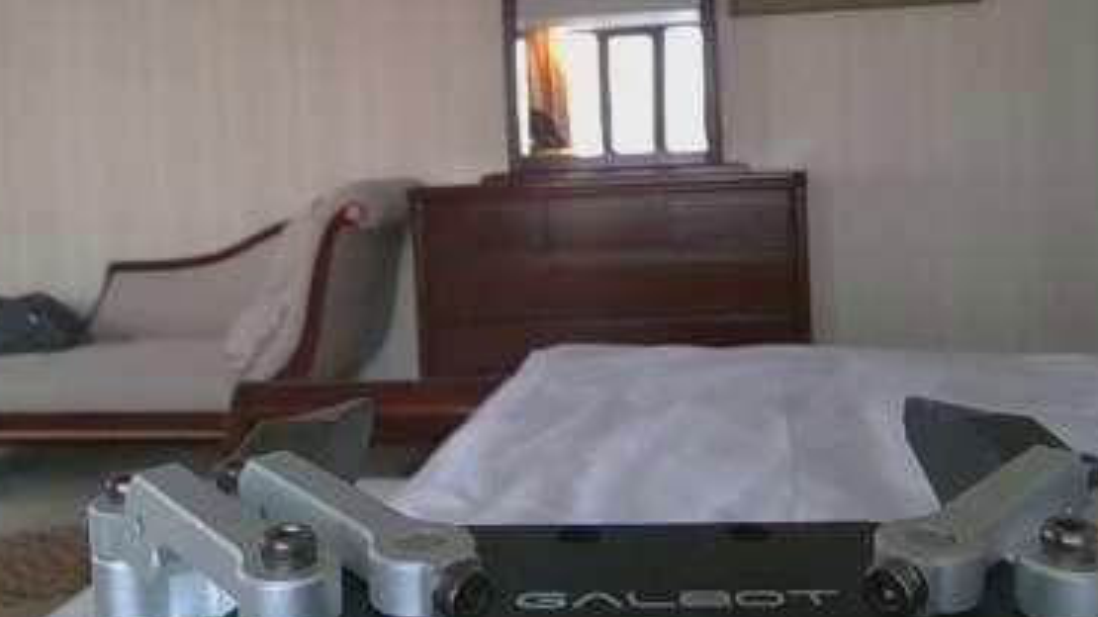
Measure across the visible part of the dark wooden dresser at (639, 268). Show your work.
True size ≈ 113.1 cm
Edges: (418, 283), (806, 258)
Size in pixels = √((806 − 418)² + (283 − 258)²) = 389 px
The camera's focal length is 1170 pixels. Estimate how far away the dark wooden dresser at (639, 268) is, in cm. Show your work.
Depth = focal length × true size / size in pixels = 1170 × 113.1 / 389 = 340.2 cm
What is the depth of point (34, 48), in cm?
407.0
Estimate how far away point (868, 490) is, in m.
1.09
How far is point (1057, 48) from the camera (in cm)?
370.2
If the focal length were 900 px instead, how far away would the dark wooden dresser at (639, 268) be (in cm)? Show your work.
Depth = focal length × true size / size in pixels = 900 × 113.1 / 389 = 261.7 cm
